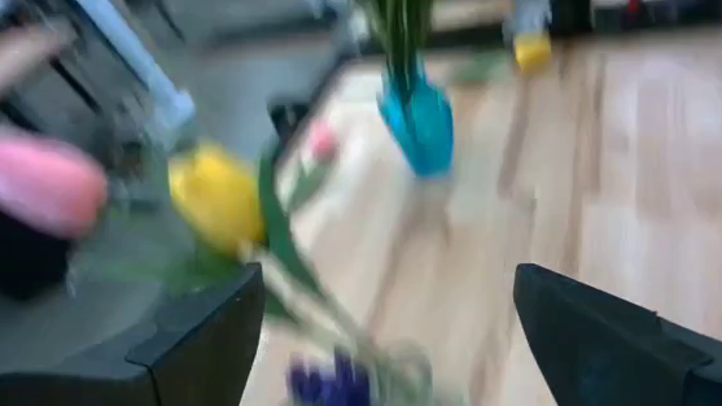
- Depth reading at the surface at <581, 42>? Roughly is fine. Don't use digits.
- five hundred eighty-three millimetres
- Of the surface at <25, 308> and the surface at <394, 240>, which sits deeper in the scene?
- the surface at <25, 308>
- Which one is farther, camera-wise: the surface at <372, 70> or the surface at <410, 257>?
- the surface at <372, 70>
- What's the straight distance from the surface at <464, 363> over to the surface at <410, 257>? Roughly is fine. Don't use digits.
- one hundred twenty-four millimetres
